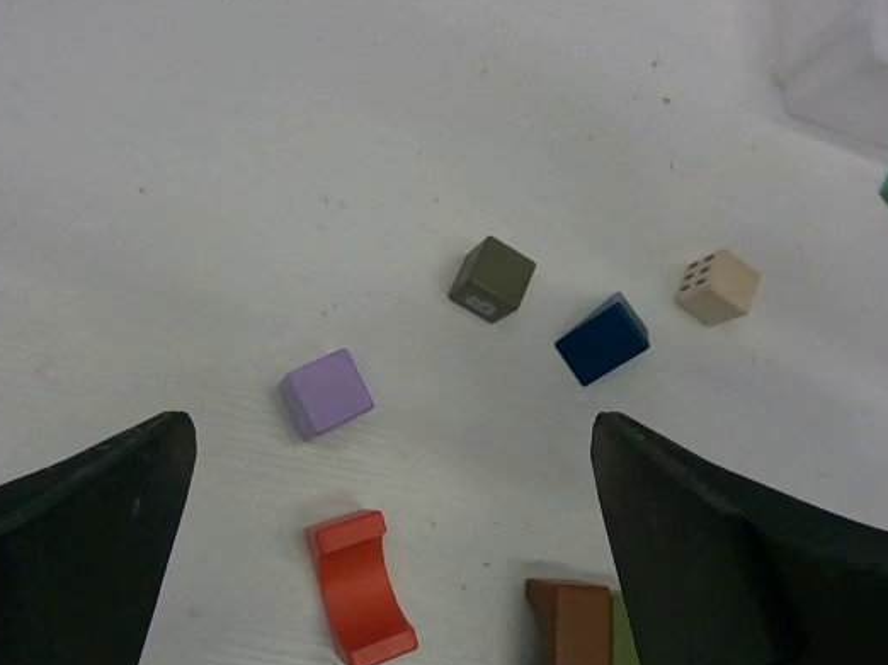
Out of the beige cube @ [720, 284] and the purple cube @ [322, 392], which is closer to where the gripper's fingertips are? The purple cube
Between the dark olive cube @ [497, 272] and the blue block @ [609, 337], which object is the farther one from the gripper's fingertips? The blue block
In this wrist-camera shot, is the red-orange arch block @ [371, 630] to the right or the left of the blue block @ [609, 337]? Left
